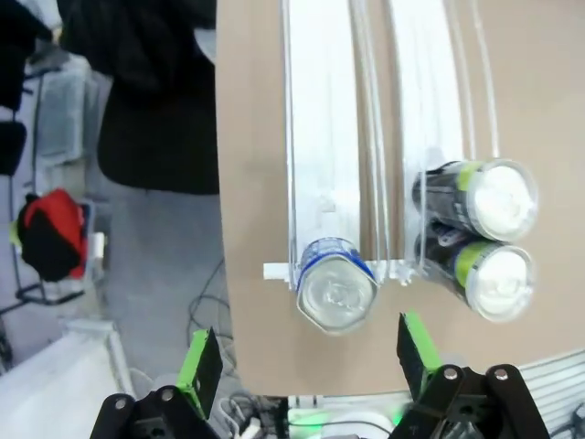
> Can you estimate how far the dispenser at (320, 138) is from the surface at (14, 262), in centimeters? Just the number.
172.7
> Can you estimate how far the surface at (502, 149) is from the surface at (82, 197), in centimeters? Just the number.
155.5
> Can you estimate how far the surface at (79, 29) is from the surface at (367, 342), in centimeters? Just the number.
85.7
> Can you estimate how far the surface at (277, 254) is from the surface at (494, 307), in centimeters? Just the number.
22.1
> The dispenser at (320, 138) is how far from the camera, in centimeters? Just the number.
32.8
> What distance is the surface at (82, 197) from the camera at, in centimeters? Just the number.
130.8
